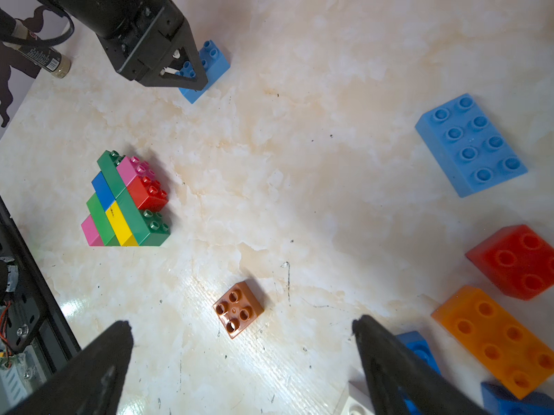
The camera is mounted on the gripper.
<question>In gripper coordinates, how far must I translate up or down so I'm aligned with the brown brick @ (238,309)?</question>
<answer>down by 83 millimeters</answer>
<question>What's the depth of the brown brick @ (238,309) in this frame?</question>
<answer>roughly 205 millimeters</answer>
